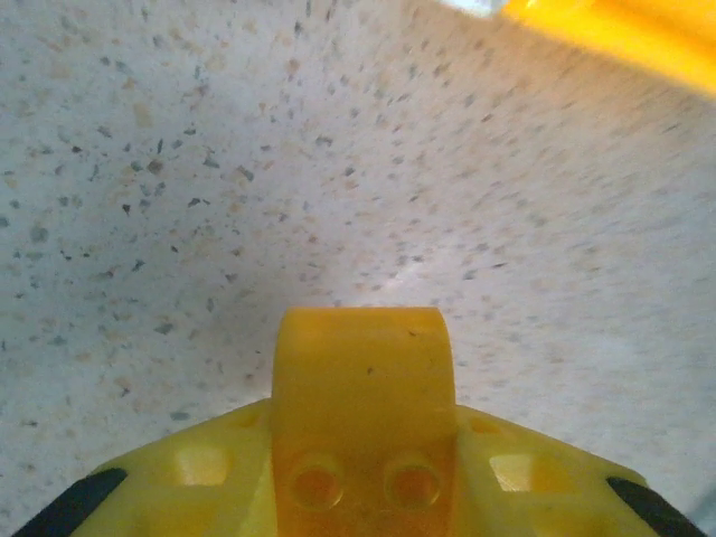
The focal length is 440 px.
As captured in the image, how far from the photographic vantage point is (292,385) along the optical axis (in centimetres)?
7.5

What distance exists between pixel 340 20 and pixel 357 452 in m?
0.099

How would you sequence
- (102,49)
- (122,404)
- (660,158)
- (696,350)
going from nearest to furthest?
(102,49), (122,404), (660,158), (696,350)

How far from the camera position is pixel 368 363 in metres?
0.077

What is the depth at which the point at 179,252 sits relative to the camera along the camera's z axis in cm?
10.8

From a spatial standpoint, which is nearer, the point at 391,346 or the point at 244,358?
the point at 391,346

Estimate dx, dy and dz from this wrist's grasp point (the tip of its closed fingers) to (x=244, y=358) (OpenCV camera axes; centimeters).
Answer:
(-3.3, -0.9, 2.9)

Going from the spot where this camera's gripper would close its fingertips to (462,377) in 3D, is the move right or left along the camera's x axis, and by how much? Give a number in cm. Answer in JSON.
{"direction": "right", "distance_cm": 3.6}

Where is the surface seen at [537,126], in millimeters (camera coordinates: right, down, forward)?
(57, -45, 138)

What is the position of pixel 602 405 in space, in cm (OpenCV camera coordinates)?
(10.9, 6.1, 19.2)

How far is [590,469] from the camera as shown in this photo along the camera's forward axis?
63 mm

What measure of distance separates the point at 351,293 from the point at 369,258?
0.038 ft

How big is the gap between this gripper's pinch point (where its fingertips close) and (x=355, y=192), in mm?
62

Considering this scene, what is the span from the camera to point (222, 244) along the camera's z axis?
112mm

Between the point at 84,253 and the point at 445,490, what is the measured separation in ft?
0.304

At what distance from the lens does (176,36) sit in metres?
0.095

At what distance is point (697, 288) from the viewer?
0.637 feet

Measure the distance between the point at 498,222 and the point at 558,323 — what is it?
0.054 m

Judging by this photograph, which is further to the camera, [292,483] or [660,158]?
[660,158]

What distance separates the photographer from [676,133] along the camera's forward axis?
0.162m

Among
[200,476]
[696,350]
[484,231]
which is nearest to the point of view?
[200,476]

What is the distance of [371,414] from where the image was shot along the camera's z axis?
0.074 m

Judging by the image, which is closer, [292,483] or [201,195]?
[292,483]

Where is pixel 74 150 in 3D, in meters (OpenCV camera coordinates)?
(-0.062, -0.026, 0.094)

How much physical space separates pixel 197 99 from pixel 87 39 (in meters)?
0.023

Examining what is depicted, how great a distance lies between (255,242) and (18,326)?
0.057 metres

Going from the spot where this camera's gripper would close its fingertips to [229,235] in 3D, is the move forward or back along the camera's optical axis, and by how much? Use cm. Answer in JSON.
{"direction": "forward", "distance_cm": 1.9}
